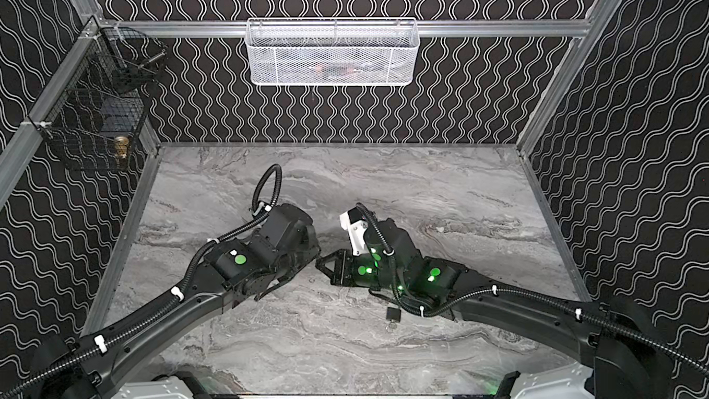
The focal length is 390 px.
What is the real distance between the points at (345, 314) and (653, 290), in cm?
61.5
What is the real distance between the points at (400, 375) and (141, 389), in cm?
50.5
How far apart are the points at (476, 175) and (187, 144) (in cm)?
89.7
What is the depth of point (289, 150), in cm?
121.5
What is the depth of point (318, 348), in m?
0.847
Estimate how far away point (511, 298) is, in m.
0.518
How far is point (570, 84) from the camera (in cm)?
104.8
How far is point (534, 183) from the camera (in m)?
1.201
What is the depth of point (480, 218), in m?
1.057
